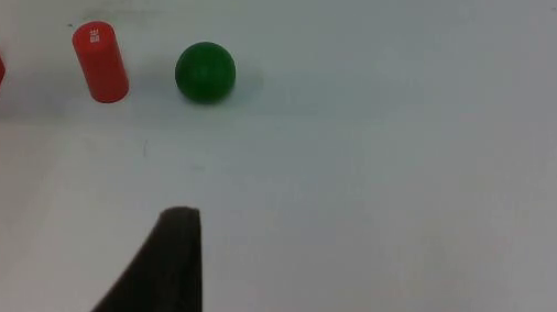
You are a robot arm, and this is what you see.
The red cylinder seen at column 94, row 40 and the green ball seen at column 204, row 73: distance? Roughly is fine.

They're about 77 mm apart.

How much jaw opening does the red cylinder seen at column 94, row 40 require? Roughly is fine.

Somewhere near 27 mm.

Could you tell me the width of the green ball seen at column 204, row 73? Roughly is fine.

42 mm, roughly.

